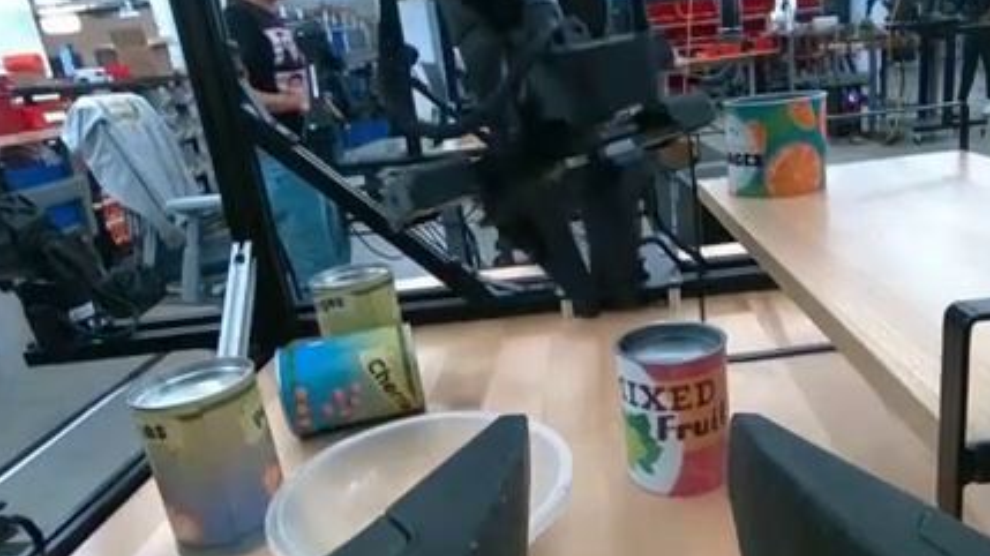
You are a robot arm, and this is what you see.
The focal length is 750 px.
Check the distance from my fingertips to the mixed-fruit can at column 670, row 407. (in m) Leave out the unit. 0.308
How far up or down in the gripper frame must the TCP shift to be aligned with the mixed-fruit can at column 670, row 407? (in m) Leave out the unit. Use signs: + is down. 0.131
